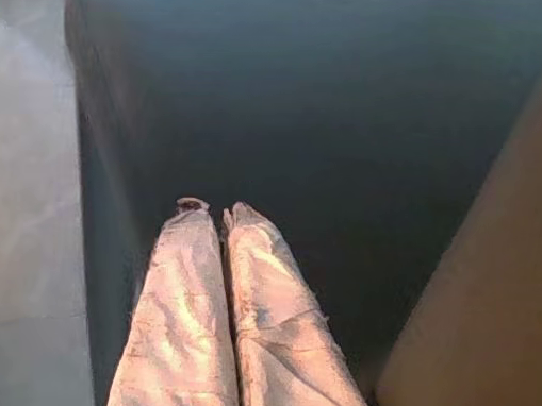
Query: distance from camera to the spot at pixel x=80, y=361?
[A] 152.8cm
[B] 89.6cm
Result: [B]
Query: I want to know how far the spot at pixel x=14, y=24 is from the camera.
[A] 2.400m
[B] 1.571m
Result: [B]
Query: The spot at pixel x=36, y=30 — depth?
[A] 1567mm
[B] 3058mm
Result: [A]
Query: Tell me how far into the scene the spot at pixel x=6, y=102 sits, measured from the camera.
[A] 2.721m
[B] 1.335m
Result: [B]
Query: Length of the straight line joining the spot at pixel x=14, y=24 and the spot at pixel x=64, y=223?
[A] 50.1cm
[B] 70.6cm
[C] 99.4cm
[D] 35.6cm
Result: [B]
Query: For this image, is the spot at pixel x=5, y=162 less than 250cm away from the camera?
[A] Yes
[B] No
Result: [A]
